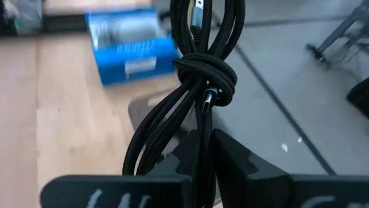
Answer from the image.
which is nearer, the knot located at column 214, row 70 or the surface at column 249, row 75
knot located at column 214, row 70

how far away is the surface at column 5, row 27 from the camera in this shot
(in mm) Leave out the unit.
414

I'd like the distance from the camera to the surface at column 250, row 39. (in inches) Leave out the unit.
85.9

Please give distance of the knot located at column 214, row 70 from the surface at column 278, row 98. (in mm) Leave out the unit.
1839

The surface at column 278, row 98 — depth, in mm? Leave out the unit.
1728

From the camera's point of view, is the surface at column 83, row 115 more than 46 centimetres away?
nope

